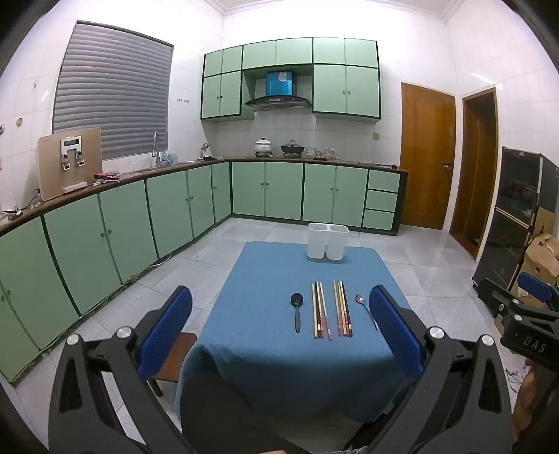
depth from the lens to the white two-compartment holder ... 0.8 metres
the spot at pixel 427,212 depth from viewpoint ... 2.6 metres
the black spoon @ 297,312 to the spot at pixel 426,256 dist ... 2.0 metres
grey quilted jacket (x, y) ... Not in frame
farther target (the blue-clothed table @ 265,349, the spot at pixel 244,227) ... The spot at pixel 244,227
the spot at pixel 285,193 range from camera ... 2.5 metres
